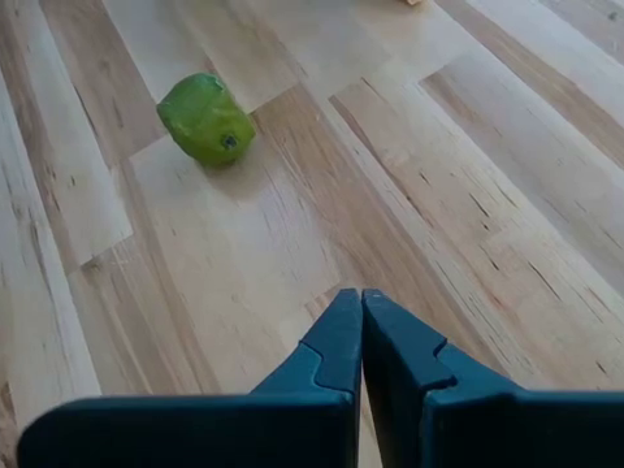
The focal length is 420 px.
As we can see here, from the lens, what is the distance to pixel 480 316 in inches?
7.14

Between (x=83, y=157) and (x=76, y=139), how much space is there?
1.7 cm

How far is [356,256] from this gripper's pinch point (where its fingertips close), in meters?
0.095

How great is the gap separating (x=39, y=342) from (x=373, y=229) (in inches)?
7.18

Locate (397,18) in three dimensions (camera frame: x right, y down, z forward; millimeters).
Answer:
(52, -131, 254)

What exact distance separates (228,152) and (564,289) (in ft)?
0.567

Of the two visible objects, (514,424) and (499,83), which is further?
(499,83)

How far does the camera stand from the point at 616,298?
17.2 centimetres

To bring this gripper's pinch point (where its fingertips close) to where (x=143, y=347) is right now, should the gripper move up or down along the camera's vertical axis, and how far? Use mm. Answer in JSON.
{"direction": "down", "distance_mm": 37}

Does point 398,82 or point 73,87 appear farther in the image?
point 73,87

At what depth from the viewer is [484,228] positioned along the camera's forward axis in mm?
196

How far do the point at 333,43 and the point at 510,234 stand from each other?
155mm

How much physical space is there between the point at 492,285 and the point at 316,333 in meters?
0.135

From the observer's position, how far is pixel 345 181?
22.0 centimetres

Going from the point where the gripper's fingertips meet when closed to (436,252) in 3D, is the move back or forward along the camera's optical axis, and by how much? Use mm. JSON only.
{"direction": "forward", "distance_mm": 87}

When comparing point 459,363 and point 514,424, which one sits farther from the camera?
point 459,363

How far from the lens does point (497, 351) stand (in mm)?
175

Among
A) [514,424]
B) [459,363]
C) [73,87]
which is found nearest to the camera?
[514,424]

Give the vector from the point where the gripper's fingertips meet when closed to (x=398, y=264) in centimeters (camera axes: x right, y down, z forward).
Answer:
(2.7, -0.4, 8.9)

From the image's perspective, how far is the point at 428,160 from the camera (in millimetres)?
215

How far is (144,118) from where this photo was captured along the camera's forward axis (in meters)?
0.265

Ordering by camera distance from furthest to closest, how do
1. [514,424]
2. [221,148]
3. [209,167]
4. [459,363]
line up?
[209,167] → [221,148] → [459,363] → [514,424]

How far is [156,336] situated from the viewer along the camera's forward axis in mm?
210

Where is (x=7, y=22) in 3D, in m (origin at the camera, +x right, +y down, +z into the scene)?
(-0.237, -0.165, 0.333)

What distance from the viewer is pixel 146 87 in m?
0.275

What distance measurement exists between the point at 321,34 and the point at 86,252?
0.624ft

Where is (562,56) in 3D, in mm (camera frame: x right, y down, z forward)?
(135, -96, 221)
